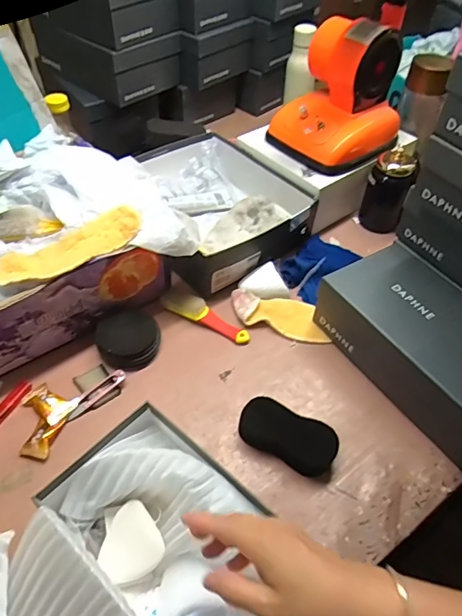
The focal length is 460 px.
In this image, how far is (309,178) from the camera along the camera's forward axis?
82.0 centimetres

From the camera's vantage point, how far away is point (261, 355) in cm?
70.4

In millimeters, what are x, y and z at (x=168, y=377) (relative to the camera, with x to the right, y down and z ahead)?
(-91, 102, 678)

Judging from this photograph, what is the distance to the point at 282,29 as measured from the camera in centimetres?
101.6

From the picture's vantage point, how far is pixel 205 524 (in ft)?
1.23

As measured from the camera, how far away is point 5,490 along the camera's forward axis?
557 mm

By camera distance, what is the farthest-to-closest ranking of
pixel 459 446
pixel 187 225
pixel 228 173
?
pixel 228 173
pixel 187 225
pixel 459 446

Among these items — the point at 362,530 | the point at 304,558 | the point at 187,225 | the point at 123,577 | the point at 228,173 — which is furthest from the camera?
the point at 228,173

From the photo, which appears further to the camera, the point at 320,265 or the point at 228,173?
the point at 228,173

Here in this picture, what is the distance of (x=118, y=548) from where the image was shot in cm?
49.3

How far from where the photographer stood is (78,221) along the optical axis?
66.1 centimetres

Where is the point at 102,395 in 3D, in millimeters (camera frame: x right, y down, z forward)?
(-178, 122, 643)

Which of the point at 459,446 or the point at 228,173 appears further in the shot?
the point at 228,173

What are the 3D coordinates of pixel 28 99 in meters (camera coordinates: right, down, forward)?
(-0.325, -0.335, 0.744)

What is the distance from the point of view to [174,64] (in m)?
1.01

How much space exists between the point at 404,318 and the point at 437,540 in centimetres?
37.8

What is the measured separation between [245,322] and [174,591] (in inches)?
15.06

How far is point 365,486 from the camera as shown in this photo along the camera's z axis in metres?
0.58

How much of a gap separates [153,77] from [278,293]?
0.58m

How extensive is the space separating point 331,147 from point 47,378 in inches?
23.50

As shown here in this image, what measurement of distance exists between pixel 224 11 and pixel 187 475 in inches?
37.20

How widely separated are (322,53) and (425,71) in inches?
8.04
